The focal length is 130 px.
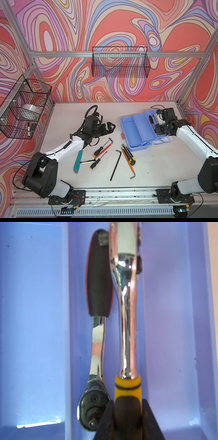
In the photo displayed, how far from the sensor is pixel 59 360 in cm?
15.3

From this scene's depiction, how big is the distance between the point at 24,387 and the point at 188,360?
17.0cm

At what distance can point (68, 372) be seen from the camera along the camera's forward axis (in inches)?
3.95

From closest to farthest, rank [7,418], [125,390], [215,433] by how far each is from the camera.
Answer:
1. [125,390]
2. [215,433]
3. [7,418]

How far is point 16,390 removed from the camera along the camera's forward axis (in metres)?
0.150

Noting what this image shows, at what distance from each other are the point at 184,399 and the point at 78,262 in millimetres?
156

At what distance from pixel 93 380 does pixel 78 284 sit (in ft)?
0.254

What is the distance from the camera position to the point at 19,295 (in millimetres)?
157

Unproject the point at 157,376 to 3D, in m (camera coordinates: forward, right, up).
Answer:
(0.119, 0.047, -0.040)

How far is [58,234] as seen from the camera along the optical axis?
160mm

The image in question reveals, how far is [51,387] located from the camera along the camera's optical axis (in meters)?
0.151

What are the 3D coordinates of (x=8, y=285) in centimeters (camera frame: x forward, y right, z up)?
(15.7, -10.5, 4.5)

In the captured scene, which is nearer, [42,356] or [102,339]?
[102,339]

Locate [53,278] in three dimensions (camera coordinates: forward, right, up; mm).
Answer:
(158, -60, 55)

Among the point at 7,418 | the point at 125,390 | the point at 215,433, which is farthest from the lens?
the point at 7,418

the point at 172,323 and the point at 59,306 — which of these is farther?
the point at 59,306

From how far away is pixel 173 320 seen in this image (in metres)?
0.123

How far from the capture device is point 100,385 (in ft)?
0.347

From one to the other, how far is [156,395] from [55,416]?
10.9 cm

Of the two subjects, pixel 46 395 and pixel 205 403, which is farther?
pixel 46 395

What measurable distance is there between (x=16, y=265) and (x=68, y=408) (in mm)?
150

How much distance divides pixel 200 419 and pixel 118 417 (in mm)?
103

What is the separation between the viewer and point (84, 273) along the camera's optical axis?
0.123 meters
